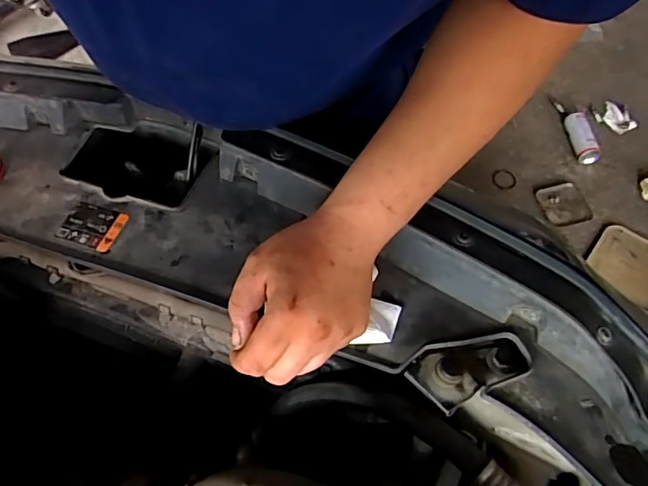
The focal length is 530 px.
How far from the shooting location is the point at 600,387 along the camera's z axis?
402 millimetres

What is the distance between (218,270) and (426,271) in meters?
0.184

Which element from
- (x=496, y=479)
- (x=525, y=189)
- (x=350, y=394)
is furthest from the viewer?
(x=525, y=189)

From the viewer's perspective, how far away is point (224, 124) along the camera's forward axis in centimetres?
48.3

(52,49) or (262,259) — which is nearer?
(262,259)

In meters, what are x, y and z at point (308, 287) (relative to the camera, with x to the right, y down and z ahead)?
(-0.011, 0.032, 0.380)

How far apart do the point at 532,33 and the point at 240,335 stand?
0.308 metres

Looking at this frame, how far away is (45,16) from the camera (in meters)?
2.090

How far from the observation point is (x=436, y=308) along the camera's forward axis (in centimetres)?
45.2

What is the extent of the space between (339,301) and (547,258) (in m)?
0.166

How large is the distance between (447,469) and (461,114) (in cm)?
36.5

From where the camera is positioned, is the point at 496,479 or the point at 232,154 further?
the point at 232,154

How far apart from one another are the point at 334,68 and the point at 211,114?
0.409 feet

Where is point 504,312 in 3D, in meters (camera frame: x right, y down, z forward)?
(0.147, 0.057, 0.433)

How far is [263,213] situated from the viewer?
1.651 ft

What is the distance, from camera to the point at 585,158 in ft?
5.100

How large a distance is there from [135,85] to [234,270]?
0.584ft

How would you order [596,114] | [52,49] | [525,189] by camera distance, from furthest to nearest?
1. [52,49]
2. [596,114]
3. [525,189]

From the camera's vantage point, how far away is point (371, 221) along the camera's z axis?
0.410 m

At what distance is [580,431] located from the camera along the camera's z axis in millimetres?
391

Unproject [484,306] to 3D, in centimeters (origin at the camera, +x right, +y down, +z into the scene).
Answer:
(13.3, 5.2, 43.9)

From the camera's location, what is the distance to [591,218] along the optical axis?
1.487m

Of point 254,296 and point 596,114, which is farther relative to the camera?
point 596,114
